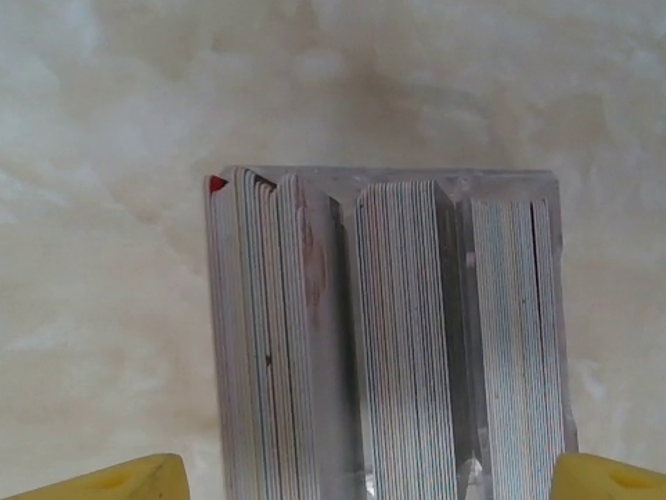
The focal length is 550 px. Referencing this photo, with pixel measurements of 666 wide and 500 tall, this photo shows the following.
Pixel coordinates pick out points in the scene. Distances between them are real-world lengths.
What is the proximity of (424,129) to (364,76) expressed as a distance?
29 mm

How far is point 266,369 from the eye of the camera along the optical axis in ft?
0.37

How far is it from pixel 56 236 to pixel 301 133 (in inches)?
3.48

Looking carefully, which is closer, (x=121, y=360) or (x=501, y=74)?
(x=121, y=360)

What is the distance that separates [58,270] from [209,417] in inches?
2.72

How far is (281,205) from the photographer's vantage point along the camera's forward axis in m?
0.12

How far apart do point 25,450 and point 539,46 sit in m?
0.24

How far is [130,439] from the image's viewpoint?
181 millimetres

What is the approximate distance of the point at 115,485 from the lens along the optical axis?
0.262ft

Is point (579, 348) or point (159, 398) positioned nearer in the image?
point (159, 398)

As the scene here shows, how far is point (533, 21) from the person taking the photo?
21.7 cm

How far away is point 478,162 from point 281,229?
0.390 ft

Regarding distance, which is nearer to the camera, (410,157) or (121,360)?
(121,360)

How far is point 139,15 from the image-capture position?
0.19 m

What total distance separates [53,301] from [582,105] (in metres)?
0.21

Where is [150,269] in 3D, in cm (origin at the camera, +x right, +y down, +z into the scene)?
(-6.1, 0.7, 18.6)

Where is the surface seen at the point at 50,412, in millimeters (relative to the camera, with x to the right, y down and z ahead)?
(-91, 52, 178)

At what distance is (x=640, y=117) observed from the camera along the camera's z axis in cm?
22.3

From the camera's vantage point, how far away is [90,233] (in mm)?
184

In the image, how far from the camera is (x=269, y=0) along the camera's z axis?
200mm

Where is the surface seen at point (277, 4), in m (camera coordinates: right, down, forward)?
(-0.020, -0.088, 0.200)
